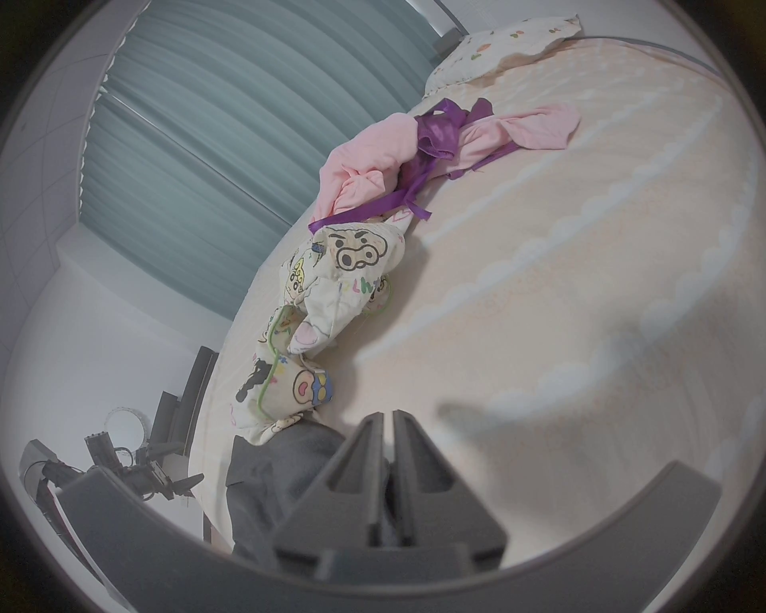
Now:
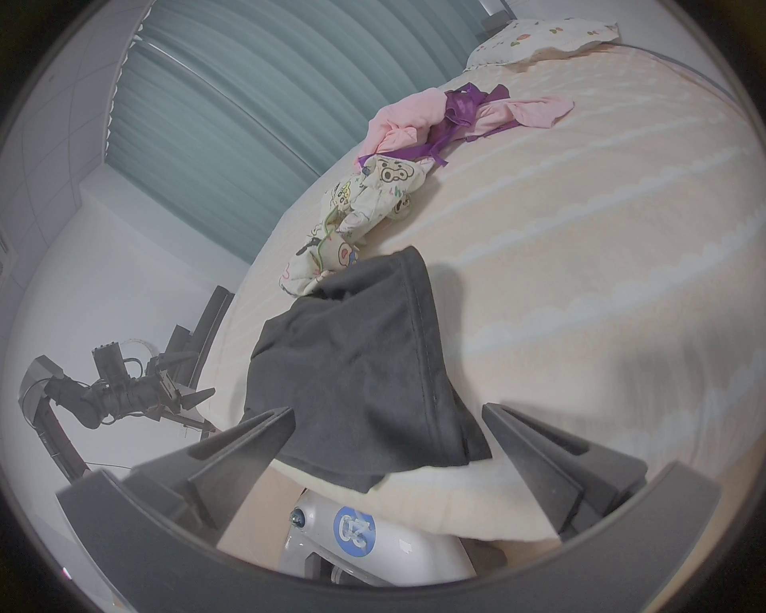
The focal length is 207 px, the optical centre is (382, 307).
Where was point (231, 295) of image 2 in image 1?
[215, 355]
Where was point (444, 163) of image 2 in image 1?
[426, 215]
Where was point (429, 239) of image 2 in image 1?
[426, 364]
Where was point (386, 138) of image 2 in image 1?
[344, 191]
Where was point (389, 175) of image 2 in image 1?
[349, 259]
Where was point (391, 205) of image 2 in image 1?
[360, 306]
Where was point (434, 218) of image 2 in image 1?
[429, 319]
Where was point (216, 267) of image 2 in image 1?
[197, 327]
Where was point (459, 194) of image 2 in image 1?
[461, 274]
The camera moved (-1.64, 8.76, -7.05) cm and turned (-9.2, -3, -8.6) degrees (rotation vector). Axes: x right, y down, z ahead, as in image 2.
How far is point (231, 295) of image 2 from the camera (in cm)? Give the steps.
Same point in image 1: (215, 355)
Lens distortion: too large to triangulate
Depth by eye: about 216.2 cm
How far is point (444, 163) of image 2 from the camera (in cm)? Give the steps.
Same point in image 1: (426, 215)
Lens distortion: too large to triangulate
Depth by eye: about 25.2 cm
